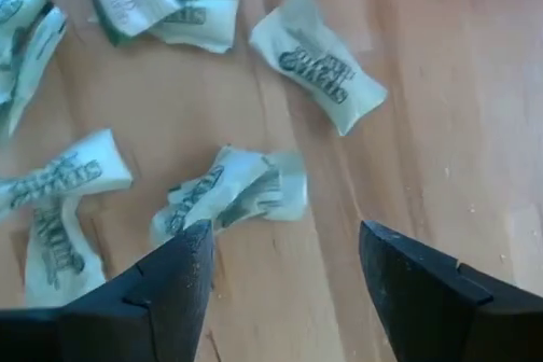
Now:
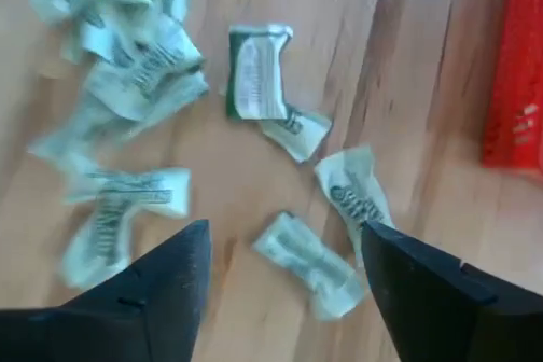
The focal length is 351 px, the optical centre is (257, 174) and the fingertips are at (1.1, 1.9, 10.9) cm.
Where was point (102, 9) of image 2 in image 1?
out of view
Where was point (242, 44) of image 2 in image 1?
out of view
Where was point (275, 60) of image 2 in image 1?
out of view
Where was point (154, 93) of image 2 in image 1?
[12, 60]
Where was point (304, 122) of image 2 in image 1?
[204, 4]
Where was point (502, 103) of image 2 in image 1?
out of view
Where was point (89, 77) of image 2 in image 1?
out of view
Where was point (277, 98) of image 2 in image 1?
out of view
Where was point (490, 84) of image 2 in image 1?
out of view
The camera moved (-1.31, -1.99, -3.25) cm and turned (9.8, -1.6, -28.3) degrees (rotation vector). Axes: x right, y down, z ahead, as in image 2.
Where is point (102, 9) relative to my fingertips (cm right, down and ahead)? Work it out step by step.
Same point in image 1: out of view, so can't triangulate
Depth by eye ≈ 18.5 cm
Right of the camera ≈ -8.3 cm
Down from the camera ≈ -8.8 cm
From the fingertips = (right, down, depth) − fingertips = (-8.3, -8.8, 18.5) − (1.1, 1.9, 10.9) = (-9.4, -10.7, 7.6) cm
Between the fingers? no
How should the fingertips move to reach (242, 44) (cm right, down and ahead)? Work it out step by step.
Same point in image 1: out of view, so can't triangulate
Depth by eye ≈ 18.6 cm
Right of the camera = (x − centre x) × depth ÷ focal length = (242 − 257) × 18.6 ÷ 351 = -0.8 cm
Down from the camera = (y − centre y) × depth ÷ focal length = (44 − 174) × 18.6 ÷ 351 = -6.9 cm
From the fingertips = (right, down, depth) − fingertips = (-0.8, -6.9, 18.6) − (1.1, 1.9, 10.9) = (-1.9, -8.8, 7.7) cm
Between the fingers? no
